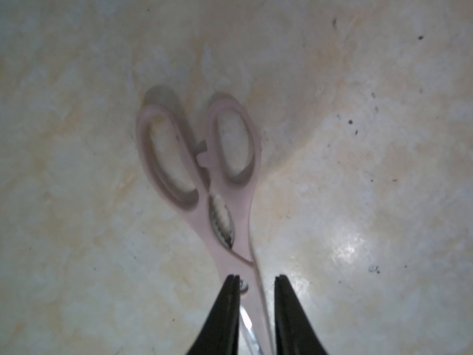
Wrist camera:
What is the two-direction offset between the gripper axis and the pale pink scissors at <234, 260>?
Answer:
1.0cm to the left and 2.6cm down
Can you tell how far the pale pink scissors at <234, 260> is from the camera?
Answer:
14.1cm
